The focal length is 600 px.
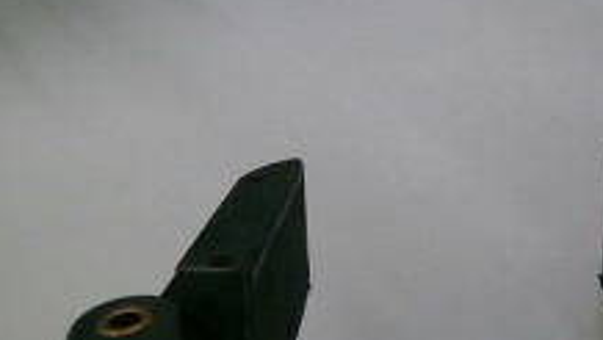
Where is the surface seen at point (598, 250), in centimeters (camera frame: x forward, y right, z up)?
(19.4, 10.2, -2.8)

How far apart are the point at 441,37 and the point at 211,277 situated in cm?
27.3

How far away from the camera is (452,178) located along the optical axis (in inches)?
9.11

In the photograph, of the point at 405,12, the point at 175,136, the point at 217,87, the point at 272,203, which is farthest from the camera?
the point at 405,12

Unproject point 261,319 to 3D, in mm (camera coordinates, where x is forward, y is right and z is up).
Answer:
(73, -4, -18)

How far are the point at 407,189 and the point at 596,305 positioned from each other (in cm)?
8.2

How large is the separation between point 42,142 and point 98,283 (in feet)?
0.31

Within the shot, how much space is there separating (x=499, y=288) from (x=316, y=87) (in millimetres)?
141

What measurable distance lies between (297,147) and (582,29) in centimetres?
17.5

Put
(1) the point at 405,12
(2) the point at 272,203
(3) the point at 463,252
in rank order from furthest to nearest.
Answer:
(1) the point at 405,12
(3) the point at 463,252
(2) the point at 272,203

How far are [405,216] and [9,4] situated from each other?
30.6 cm

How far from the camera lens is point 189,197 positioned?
243 millimetres

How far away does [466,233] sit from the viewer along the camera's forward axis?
209mm

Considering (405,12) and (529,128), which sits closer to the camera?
(529,128)

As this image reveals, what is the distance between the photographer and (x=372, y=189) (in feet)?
0.77

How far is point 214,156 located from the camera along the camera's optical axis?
10.25 inches

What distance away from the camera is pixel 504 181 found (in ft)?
0.74

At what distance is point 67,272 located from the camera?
0.22 metres

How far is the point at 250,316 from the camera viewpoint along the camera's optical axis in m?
0.07

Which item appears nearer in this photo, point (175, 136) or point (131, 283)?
point (131, 283)

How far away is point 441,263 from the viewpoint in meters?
0.20

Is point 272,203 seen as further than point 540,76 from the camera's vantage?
No

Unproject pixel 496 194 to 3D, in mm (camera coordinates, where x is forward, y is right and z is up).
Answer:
(221, 74, -10)
